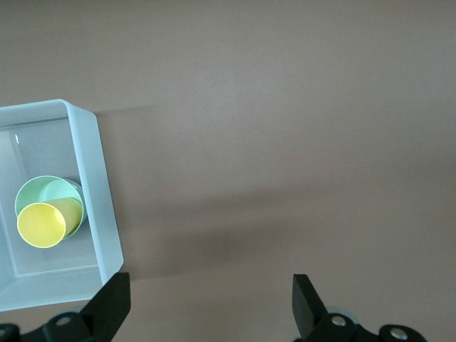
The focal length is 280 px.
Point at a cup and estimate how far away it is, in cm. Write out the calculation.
Pixel: (42, 224)
Endpoints: (46, 200), (55, 245)
Apparent size = sqrt((55 - 46)**2 + (245 - 200)**2) = 46 px
Physical size ~ 7.4 cm
Distance from the camera = focal length * physical size / apparent size = 280 * 7.4 / 46 = 45.0 cm
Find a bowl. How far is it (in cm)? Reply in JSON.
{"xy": [45, 190], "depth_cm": 53.0}
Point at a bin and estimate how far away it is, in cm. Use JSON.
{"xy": [89, 184], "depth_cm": 44.1}
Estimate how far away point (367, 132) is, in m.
0.518
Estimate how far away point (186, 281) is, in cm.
55.3
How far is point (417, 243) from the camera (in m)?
0.546
